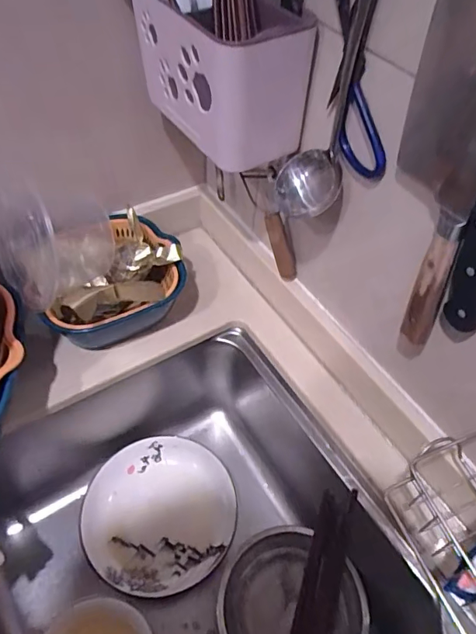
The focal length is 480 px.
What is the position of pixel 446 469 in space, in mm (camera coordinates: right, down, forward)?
(212, 154, 489)

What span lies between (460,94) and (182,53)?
245 millimetres

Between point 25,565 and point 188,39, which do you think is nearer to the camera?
point 188,39

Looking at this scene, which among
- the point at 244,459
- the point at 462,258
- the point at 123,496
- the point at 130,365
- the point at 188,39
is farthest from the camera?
the point at 244,459

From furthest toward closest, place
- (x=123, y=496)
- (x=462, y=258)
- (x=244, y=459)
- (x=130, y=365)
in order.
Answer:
(x=244, y=459) > (x=123, y=496) > (x=130, y=365) > (x=462, y=258)

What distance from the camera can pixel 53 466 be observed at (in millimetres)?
682

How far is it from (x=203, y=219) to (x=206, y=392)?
269 mm

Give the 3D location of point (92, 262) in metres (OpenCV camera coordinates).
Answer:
(-0.182, -0.069, 0.611)

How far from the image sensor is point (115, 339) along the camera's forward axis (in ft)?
2.05

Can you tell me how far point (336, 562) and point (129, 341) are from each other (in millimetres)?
377

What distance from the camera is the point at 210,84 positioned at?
42.0 centimetres

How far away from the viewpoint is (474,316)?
14.99 inches

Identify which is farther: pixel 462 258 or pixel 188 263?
pixel 188 263

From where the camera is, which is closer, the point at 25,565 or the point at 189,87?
the point at 189,87

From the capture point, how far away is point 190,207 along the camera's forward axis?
0.72 metres

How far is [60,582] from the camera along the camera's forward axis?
62.7 centimetres

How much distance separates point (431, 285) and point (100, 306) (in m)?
0.34

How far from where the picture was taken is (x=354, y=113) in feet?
1.40

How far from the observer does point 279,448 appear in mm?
770

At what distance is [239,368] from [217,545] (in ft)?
0.82

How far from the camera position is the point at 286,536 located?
62.4 cm

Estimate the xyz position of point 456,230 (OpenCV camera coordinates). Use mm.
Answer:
(162, -65, 352)

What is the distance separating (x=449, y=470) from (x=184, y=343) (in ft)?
1.12
